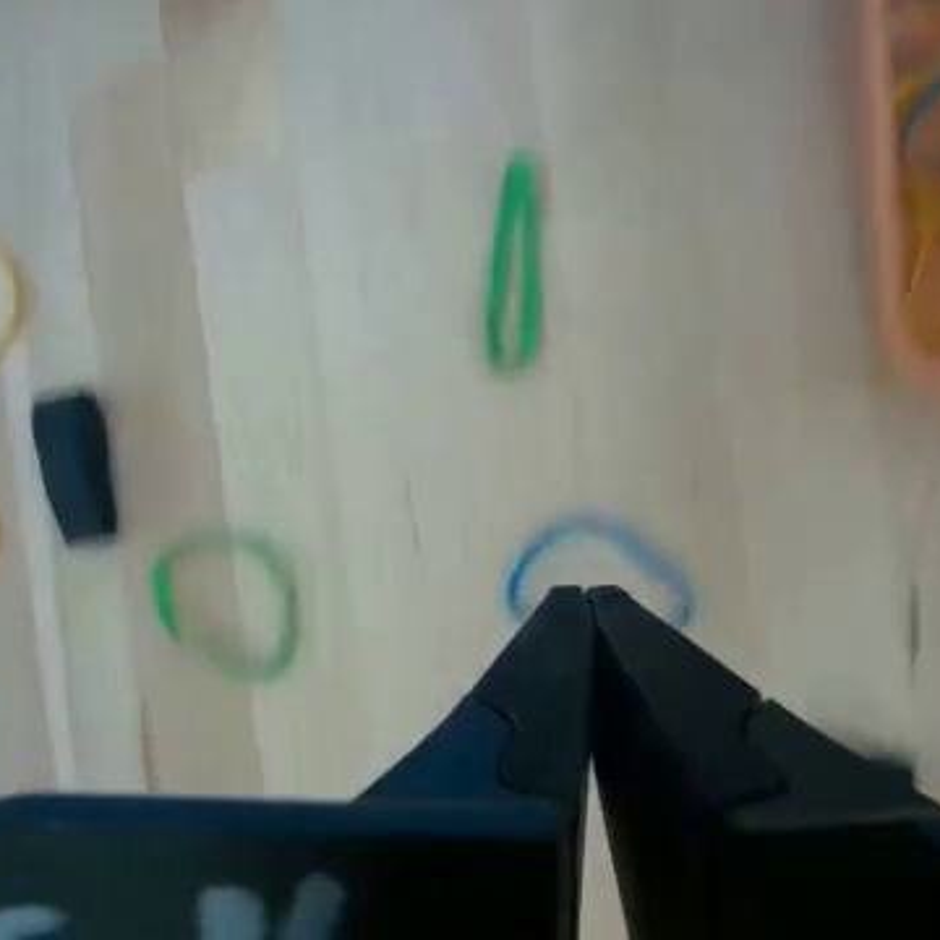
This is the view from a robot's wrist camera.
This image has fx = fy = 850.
From which side should air be blown at the small black block at x=69, y=421 to move it away from the photo's middle, left or right? right
Taking min over x of the image's centre point and the small black block at x=69, y=421, which would be picked, the centre or the object? the object
